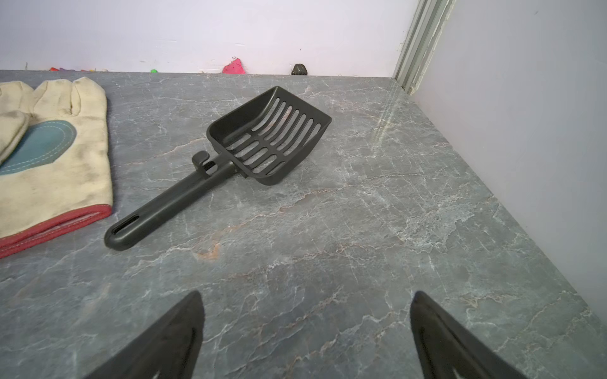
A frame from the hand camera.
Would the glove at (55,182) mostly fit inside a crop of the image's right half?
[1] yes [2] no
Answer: [2]
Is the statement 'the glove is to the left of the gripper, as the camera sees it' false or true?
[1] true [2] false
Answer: [1]
